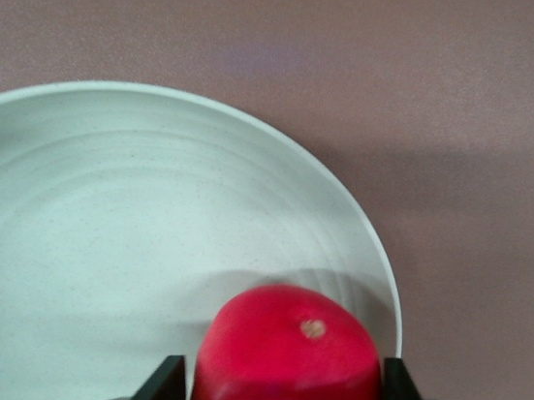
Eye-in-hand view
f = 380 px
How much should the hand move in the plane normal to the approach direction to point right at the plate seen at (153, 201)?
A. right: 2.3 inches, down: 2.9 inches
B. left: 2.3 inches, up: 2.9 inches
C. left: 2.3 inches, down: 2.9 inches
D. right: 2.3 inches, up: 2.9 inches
B
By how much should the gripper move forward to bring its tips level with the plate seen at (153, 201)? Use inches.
0.3 inches.
